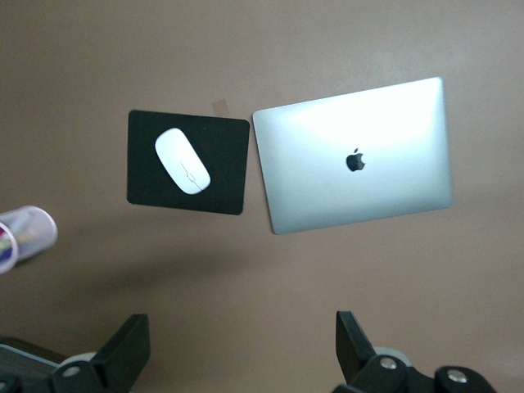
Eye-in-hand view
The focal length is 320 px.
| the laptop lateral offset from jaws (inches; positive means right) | +7 |
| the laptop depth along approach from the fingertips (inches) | 14 |
